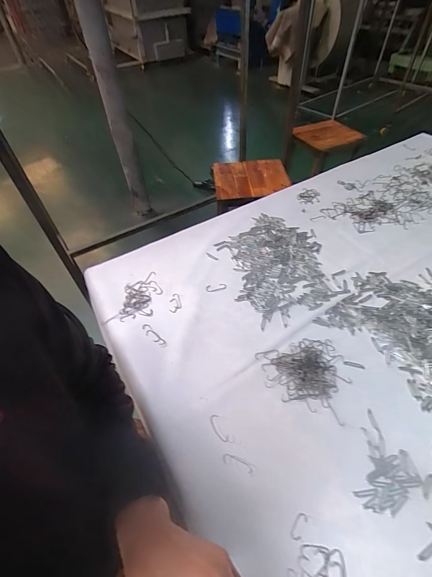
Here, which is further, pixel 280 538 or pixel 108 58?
pixel 108 58

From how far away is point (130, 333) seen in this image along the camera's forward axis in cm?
53.5

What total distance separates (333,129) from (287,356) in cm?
145.2

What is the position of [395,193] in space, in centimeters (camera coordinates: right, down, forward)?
(49.4, -26.0, 79.6)

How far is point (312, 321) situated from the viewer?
1.770 feet

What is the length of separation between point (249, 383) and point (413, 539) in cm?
26.1

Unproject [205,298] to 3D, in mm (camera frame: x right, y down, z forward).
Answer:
(-22, 20, 589)

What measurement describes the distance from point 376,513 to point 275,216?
604 millimetres

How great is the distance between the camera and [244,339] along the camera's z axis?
1.707 ft

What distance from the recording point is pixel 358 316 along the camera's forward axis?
540 millimetres

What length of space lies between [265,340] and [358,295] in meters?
0.218

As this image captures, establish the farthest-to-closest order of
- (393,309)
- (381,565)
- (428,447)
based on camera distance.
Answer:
1. (393,309)
2. (428,447)
3. (381,565)

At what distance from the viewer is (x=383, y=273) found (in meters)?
0.607

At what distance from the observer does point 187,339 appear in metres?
0.526

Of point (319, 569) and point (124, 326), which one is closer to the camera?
point (319, 569)

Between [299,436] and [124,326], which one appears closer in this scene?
[299,436]

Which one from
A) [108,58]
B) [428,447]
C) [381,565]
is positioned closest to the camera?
[381,565]

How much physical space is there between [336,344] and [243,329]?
6.50 inches

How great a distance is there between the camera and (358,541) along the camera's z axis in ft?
1.115

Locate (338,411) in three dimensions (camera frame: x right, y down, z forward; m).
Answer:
(0.185, 0.185, 0.437)

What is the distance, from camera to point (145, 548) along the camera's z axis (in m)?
0.229

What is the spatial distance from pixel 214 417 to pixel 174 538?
199 millimetres

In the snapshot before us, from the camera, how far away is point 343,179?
2.787ft
